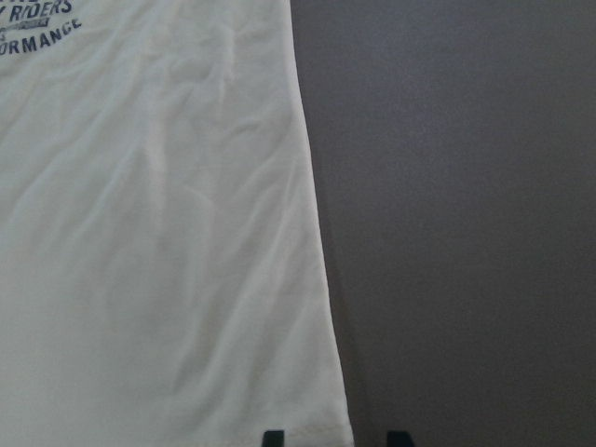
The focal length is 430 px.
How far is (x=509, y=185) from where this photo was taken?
186mm

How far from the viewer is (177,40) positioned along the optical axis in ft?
0.769

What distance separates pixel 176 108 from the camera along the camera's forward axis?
21.7 cm

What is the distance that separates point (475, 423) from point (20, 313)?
0.186 metres

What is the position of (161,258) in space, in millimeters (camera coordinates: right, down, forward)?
(-59, 16, 186)

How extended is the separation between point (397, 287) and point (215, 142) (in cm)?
10.8

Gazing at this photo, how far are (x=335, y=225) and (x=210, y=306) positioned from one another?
0.062 m

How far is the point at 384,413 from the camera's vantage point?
0.515ft

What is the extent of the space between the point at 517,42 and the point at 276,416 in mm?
207

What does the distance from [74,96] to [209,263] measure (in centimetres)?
12.3

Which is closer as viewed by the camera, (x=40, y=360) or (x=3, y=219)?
(x=40, y=360)

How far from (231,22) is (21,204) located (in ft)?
0.465

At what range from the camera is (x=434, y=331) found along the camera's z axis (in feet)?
0.547

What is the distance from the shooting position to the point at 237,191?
196 millimetres

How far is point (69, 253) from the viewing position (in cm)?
19.1

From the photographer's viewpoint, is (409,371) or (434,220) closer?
(409,371)

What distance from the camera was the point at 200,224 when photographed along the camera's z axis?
0.191 metres

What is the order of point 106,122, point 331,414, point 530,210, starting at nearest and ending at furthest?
point 331,414, point 530,210, point 106,122

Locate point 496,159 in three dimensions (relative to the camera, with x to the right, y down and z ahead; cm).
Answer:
(8.8, -2.8, 19.2)

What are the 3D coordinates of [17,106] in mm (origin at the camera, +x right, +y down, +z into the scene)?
(-149, -61, 227)

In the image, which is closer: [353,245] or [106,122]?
[353,245]

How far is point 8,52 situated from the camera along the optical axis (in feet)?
0.797

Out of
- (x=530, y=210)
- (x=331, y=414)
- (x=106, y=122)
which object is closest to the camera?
(x=331, y=414)
